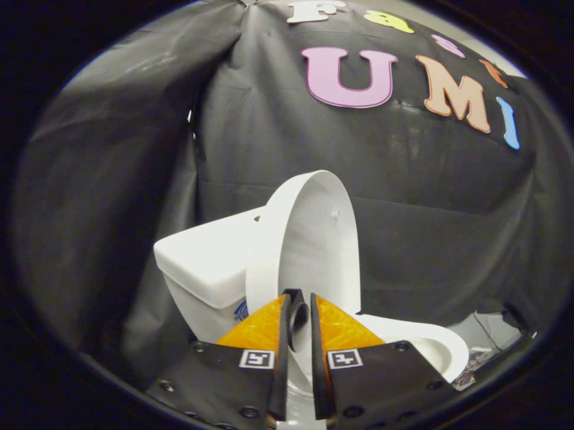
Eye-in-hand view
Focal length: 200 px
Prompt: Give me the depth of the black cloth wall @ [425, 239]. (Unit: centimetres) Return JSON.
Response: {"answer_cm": 56}

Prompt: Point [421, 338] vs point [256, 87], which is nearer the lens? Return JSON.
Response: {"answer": "point [421, 338]"}

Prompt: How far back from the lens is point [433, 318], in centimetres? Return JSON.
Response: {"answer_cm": 60}

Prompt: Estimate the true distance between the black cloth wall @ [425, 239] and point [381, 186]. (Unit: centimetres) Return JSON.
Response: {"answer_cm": 28}

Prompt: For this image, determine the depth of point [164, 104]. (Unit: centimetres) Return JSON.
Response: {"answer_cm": 37}

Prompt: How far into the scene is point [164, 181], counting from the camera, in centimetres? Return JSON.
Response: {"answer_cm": 46}

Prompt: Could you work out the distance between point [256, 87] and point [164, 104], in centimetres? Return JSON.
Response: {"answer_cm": 34}

